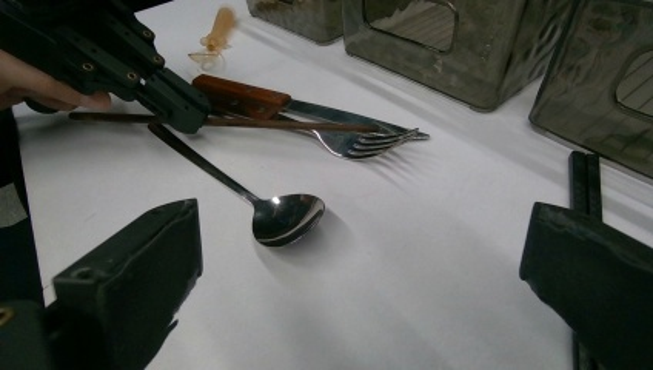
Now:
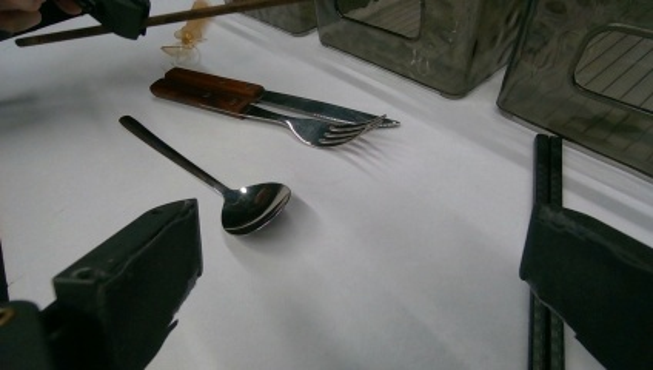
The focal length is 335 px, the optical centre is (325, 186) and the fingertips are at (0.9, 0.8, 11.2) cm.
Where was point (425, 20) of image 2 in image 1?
[458, 34]
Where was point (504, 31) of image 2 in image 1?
[537, 46]
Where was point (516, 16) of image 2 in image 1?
[550, 31]
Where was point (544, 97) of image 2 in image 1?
[579, 113]
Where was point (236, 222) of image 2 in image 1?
[268, 234]
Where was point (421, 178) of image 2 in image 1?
[453, 193]
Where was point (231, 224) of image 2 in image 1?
[264, 235]
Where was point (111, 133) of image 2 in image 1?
[141, 138]
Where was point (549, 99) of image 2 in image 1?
[584, 115]
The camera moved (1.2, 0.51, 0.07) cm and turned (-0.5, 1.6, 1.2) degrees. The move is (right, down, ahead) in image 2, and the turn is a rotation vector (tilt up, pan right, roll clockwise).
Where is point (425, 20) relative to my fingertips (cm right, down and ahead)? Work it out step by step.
Same point in image 1: (458, 34)
Lens distortion: small
Without the rotation = (458, 34) rotated by (0.5, -1.6, -1.2) degrees = (445, 29)
Shift in x = 445 − 425 = 20 px
Pixels from centre = 445 − 325 = 120 px
Depth = (focal length × move right − pixels from centre × move ahead) / shift = (335 × 1.2 − 120 × 0.07) / 20 = (402 − 8.4) / 20 = 393.6 / 20 = 19.7 cm
Right of the camera = (x − centre x) × depth / focal length = (425 − 325) × 19.7 / 335 = 5.9 cm
Down from the camera = (y − centre y) × depth / focal length = (20 − 186) × 19.7 / 335 = -9.8 cm
From the fingertips = (right, down, depth) − fingertips = (5.9, -9.8, 19.7) − (0.9, 0.8, 11.2) = (5.0, -10.6, 8.5) cm
Between the fingers? no
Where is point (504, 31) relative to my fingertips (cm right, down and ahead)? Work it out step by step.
Same point in image 1: (537, 46)
Lens distortion: small
Without the rotation = (537, 46) rotated by (0.5, -1.6, -1.2) degrees = (522, 41)
Shift in x = 522 − 504 = 18 px
Pixels from centre = 522 − 325 = 197 px
Depth = (focal length × move right − pixels from centre × move ahead) / shift = (335 × 1.2 − 197 × 0.07) / 18 = (402 − 13.79) / 18 = 388.21 / 18 = 21.6 cm
Right of the camera ≈ 11.7 cm
Down from the camera ≈ -10.1 cm
From the fingertips = (right, down, depth) − fingertips = (11.7, -10.1, 21.6) − (0.9, 0.8, 11.2) = (10.8, -10.9, 10.4) cm
Between the fingers? no
